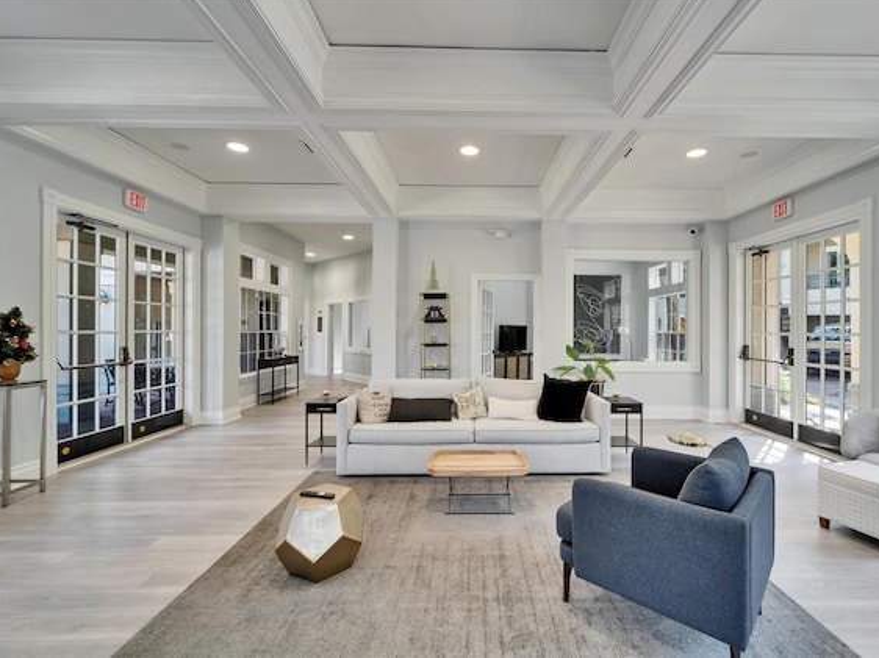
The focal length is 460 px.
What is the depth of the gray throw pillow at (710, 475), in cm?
182.5
